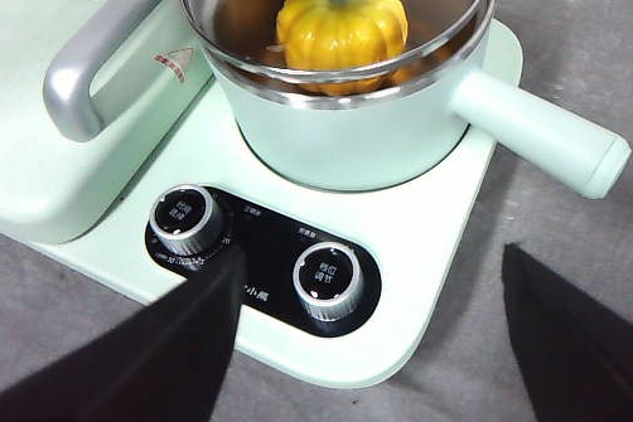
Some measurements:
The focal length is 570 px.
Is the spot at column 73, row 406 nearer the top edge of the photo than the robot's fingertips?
No.
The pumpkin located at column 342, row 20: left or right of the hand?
Left.
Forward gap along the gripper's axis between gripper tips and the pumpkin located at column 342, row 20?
Approximately 22.4 centimeters.
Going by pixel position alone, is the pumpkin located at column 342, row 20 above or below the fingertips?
Above.
